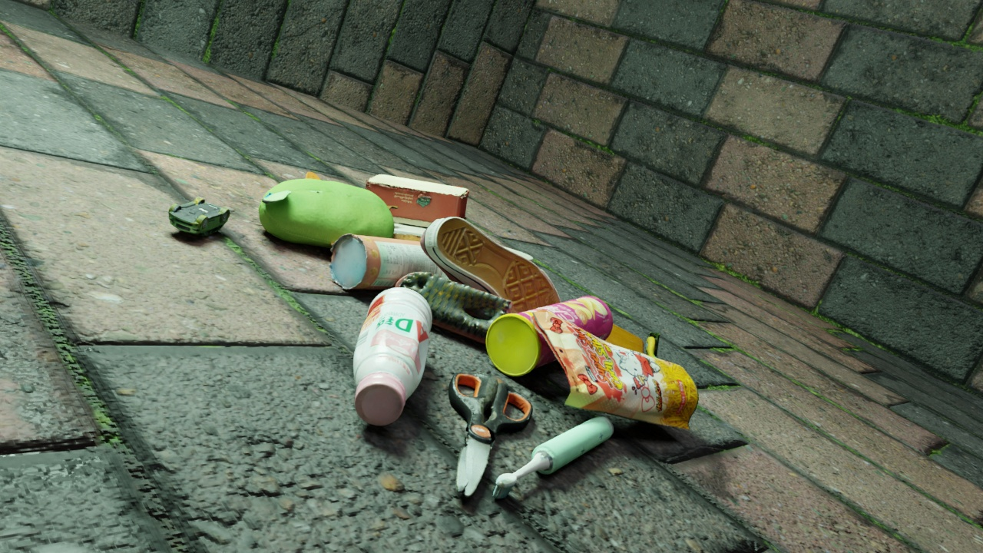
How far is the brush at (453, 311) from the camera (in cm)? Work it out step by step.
Opposite edges: (396, 285), (492, 320)
True span across the view ≈ 12.8 cm
Span in the image = √((492 − 396)² + (320 − 285)²) = 102 px
Focal length ≈ 700 px
Distance = focal length × true span ÷ span in the image = 700 × 12.8 ÷ 102 = 87.8 cm
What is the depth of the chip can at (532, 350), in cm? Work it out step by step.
Opposite edges: (486, 351), (612, 320)
True span across the view ≈ 16.2 cm
Span in the image = √((612 − 486)² + (351 − 320)²) = 130 px
Distance = focal length × true span ÷ span in the image = 700 × 16.2 ÷ 130 = 87.2 cm
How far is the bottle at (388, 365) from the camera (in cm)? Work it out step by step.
Opposite edges: (404, 287), (375, 426)
True span across the view ≈ 13.1 cm
Span in the image = √((404 − 375)² + (426 − 287)²) = 142 px
Distance = focal length × true span ÷ span in the image = 700 × 13.1 ÷ 142 = 64.6 cm
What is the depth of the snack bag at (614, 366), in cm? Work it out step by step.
Opposite edges: (538, 330), (698, 395)
True span across the view ≈ 19.5 cm
Span in the image = √((698 − 538)² + (395 − 330)²) = 173 px
Distance = focal length × true span ÷ span in the image = 700 × 19.5 ÷ 173 = 78.9 cm
